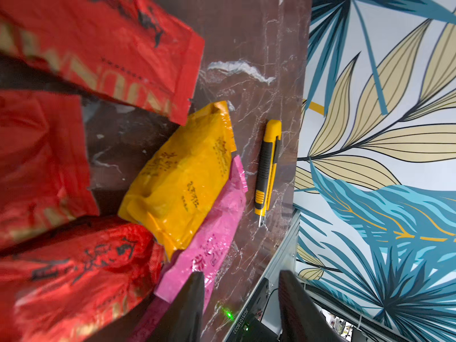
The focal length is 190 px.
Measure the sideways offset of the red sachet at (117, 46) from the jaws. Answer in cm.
5.5 to the left

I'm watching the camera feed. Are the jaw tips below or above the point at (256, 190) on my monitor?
Below

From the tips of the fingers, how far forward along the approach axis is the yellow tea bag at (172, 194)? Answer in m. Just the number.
0.033

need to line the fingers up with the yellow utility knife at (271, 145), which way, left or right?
right

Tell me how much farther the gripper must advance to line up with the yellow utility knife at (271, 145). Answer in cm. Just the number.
19.0

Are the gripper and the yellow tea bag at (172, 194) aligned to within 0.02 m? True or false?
False

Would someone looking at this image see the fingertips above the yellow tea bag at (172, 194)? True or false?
False

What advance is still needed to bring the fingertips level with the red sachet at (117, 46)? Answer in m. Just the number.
0.037

